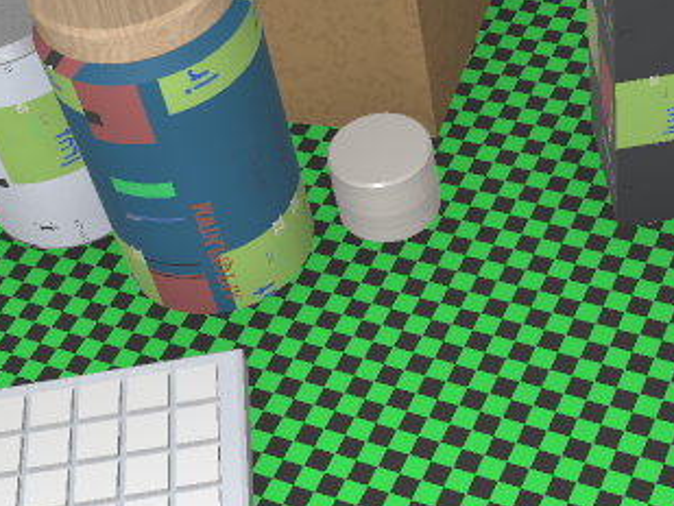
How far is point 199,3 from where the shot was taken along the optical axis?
48.0 centimetres

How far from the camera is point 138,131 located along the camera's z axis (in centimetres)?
50.3

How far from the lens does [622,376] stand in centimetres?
52.9

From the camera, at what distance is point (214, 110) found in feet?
1.655

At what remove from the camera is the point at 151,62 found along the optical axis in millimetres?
486

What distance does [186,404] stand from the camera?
1.756 feet

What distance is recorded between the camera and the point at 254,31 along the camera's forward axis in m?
0.509

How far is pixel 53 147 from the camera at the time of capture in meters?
0.578

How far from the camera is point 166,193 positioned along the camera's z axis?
20.66 inches
